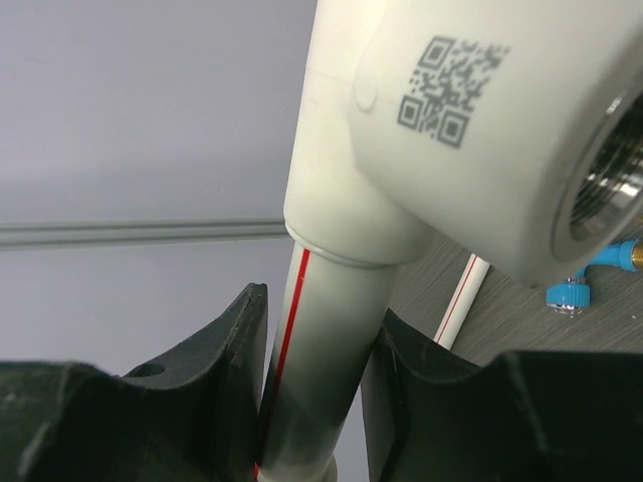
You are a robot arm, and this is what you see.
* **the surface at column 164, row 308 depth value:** 591 millimeters
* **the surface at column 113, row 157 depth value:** 545 millimeters
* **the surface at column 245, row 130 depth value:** 592 millimeters
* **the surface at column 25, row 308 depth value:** 520 millimeters
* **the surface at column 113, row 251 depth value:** 619 millimeters
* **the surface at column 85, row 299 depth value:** 556 millimeters
